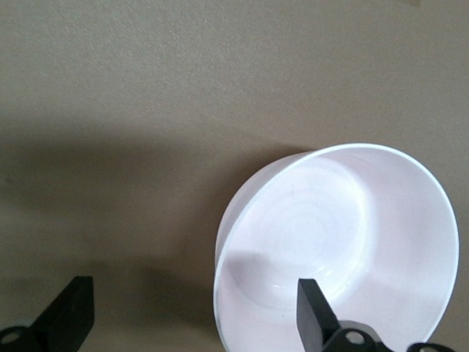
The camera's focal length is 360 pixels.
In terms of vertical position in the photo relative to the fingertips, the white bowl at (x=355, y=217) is further up.
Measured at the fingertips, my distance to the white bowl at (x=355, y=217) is 0.095 m.
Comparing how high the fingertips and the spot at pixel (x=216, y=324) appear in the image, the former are higher.
